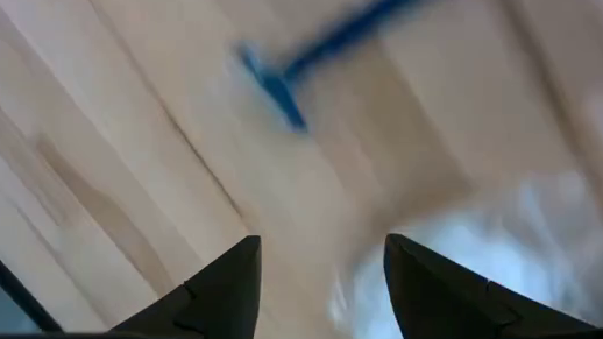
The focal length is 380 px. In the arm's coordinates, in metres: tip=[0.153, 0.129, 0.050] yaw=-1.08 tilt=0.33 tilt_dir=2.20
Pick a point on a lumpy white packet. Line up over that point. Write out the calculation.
Lumpy white packet: pixel (481, 249)
Going straight down, the gripper lands at: (364, 184)
Offset right in the picture ≈ 0.049 m
Offset up in the picture ≈ -0.023 m
Picture right, in the arm's axes = (cos(yaw), sin(yaw)) = (cos(-1.08), sin(-1.08)) = (0.471, -0.882)
Picture up, in the arm's axes = (-sin(yaw), cos(yaw)) = (0.882, 0.471)
Move = offset right × picture right + offset up × picture up = 0.049 × (0.471, -0.882) + (-0.023) × (0.882, 0.471) = (0.003, -0.054) m
Target = tip + move = (0.153, 0.129) + (0.003, -0.054) = (0.156, 0.075) m
Distance to move = √(0.003² + (-0.054)²) = 0.054 m
Lined up before moving (within 0.02 m)? 0.054 ≥ 0.02, so no
